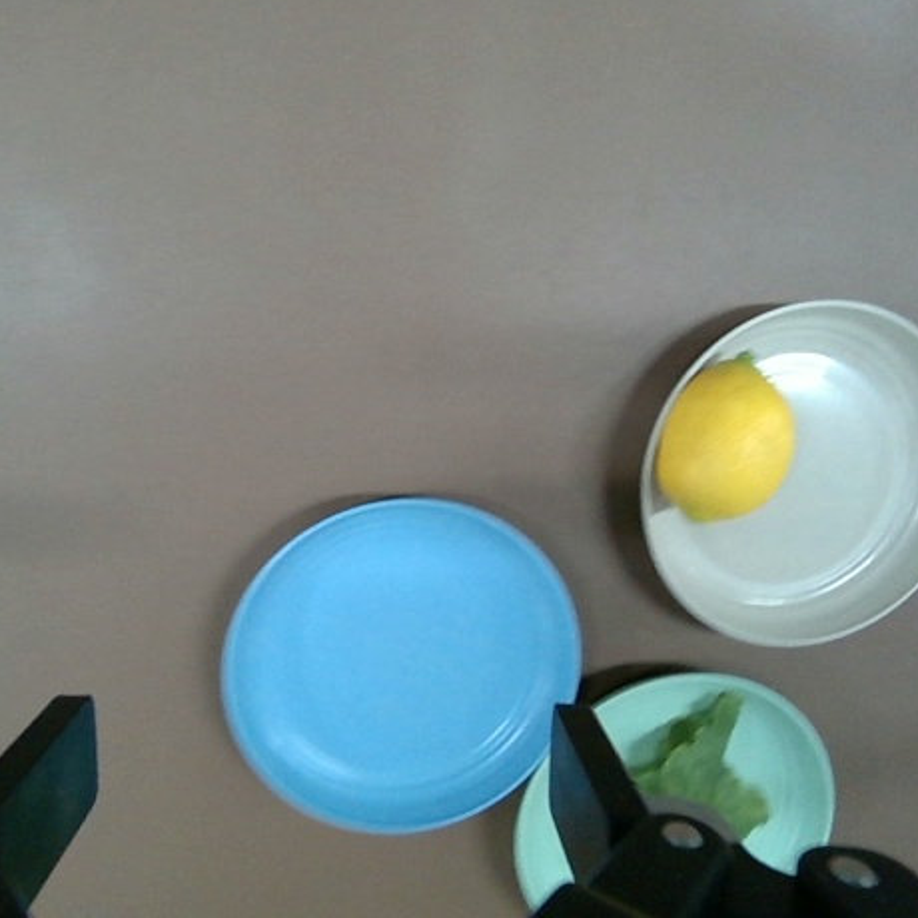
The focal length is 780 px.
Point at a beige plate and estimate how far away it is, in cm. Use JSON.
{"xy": [877, 549], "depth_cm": 45.2}
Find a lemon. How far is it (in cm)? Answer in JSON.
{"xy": [725, 440], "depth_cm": 38.2}
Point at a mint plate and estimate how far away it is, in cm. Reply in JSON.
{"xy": [795, 729], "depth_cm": 45.7}
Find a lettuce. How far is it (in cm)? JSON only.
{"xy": [697, 761], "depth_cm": 45.6}
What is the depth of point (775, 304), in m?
0.43
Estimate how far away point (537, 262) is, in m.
0.42
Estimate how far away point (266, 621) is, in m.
0.43
